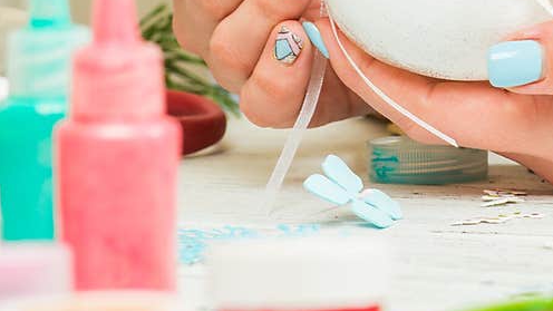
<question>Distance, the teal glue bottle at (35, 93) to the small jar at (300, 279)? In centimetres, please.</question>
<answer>Measured point to point, the teal glue bottle at (35, 93) and the small jar at (300, 279) are 10.4 cm apart.</answer>
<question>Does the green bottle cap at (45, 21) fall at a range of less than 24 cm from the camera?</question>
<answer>No.</answer>
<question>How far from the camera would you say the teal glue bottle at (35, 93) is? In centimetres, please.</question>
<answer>The distance from the camera to the teal glue bottle at (35, 93) is 52.2 cm.</answer>
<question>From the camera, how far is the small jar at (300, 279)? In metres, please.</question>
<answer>The z-distance from the camera to the small jar at (300, 279) is 0.473 m.</answer>
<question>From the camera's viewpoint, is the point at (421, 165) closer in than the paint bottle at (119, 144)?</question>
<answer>No.</answer>
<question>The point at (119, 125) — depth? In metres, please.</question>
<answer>In camera coordinates, the point at (119, 125) has a depth of 0.472 m.</answer>
